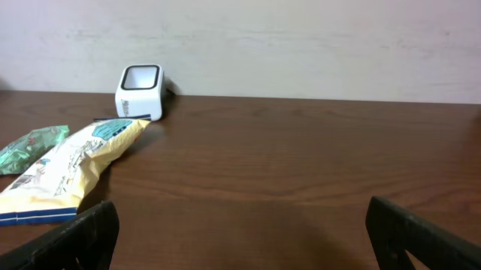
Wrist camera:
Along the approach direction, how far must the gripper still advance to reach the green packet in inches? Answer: 9.7 inches
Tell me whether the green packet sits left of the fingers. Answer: yes
